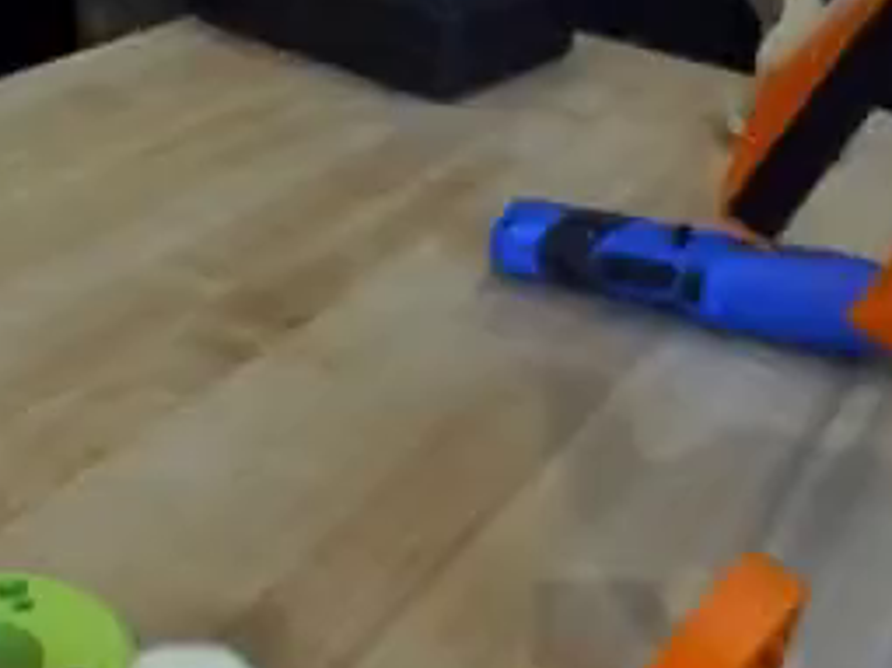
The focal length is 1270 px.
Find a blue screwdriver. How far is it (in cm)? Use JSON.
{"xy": [704, 271], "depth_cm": 58.4}
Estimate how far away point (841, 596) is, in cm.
45.7
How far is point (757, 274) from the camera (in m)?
0.58
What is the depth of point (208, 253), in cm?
62.1
